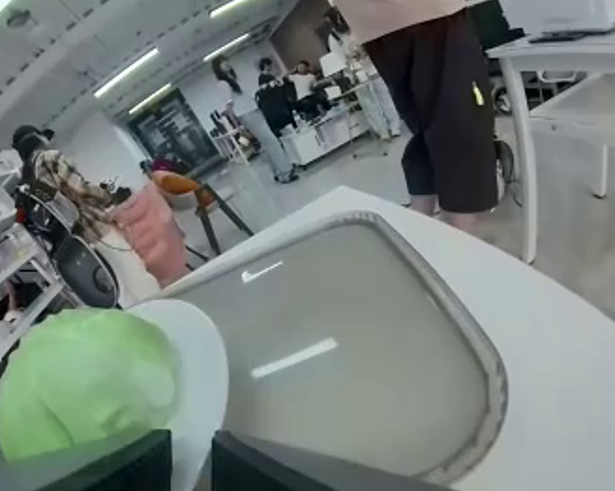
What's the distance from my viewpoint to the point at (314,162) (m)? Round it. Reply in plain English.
3.5 m or so.

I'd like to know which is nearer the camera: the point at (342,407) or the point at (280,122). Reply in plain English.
The nearer one is the point at (342,407).

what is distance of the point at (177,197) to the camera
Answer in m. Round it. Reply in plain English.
The camera is 2.0 m from the point at (177,197).

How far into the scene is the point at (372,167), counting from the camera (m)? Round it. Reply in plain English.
I'd estimate 2.7 m.

